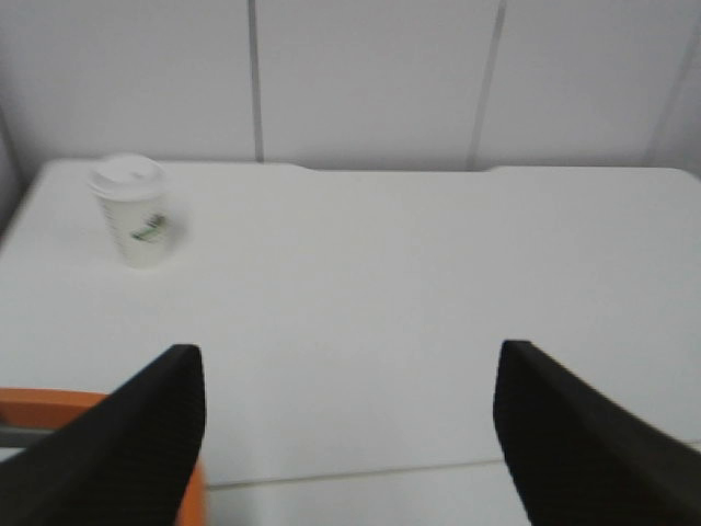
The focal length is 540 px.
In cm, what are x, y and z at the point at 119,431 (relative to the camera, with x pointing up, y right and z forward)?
(-2.9, -3.4, 8.1)

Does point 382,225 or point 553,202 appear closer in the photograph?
point 382,225

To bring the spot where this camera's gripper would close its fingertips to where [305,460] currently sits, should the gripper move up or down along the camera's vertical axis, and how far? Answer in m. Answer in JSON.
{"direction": "down", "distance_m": 0.171}

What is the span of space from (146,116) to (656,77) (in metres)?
0.95

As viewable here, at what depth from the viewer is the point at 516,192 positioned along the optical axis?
96.5cm

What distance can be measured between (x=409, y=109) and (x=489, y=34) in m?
0.18

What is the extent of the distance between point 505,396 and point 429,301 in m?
0.58

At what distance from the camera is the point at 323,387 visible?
56.6 centimetres

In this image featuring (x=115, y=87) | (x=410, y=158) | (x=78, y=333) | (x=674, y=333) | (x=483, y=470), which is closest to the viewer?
(x=483, y=470)

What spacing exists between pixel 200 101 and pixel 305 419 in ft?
1.91

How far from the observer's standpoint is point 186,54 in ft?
2.79

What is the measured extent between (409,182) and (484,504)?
590 millimetres

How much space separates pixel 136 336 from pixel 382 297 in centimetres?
29.5

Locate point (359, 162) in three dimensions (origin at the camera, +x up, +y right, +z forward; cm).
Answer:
(14.4, 2.1, 102.2)

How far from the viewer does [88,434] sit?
8.1 cm

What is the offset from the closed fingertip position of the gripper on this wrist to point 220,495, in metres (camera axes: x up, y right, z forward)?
(-0.187, -0.109, 0.343)

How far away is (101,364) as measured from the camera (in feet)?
1.86

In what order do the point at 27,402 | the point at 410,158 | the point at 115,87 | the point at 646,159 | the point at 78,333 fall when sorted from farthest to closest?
the point at 646,159
the point at 410,158
the point at 115,87
the point at 78,333
the point at 27,402

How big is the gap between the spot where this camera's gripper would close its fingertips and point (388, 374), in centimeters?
48.3

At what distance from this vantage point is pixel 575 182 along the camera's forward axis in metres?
1.02

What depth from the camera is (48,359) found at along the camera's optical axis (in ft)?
1.86

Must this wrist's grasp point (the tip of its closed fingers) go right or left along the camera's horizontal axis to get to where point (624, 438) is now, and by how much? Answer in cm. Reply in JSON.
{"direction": "right", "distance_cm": 4.0}

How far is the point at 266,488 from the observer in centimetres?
47.3

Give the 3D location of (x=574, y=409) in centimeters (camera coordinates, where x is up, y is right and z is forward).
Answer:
(-2.8, 3.7, 8.8)

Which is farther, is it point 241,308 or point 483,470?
point 241,308

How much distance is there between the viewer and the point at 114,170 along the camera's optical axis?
2.072ft

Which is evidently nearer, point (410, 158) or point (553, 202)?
point (553, 202)
